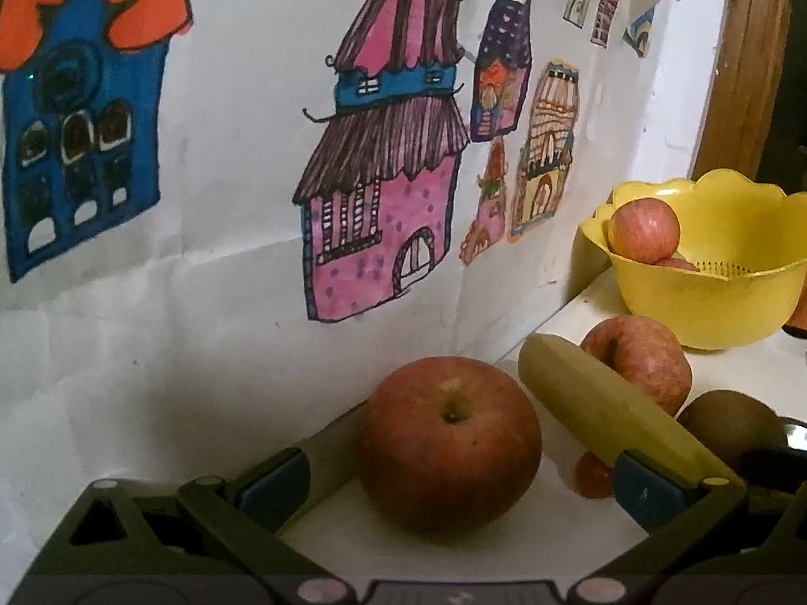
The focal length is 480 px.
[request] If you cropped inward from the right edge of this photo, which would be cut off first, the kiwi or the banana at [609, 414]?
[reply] the kiwi
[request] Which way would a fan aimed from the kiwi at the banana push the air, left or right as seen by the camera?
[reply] left
